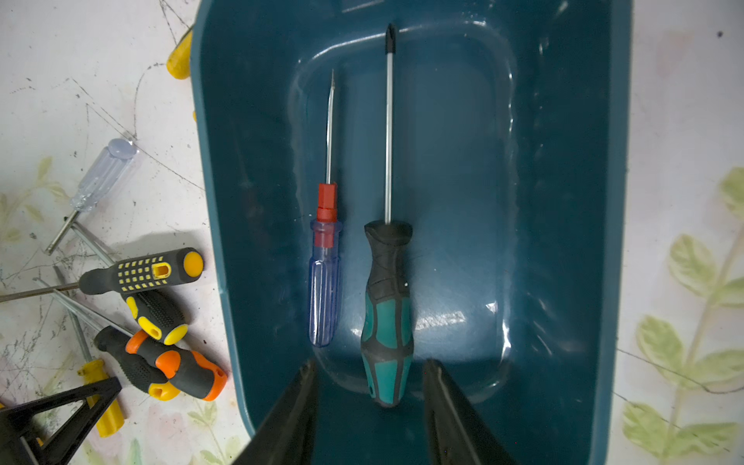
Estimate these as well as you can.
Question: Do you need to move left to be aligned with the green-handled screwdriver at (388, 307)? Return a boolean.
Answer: false

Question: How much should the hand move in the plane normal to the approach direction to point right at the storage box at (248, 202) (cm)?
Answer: left by 6.7 cm; up by 3.6 cm

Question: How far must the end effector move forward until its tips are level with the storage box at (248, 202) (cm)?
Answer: 7.2 cm

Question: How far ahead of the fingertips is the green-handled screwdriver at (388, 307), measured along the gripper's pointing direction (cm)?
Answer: 5.4 cm

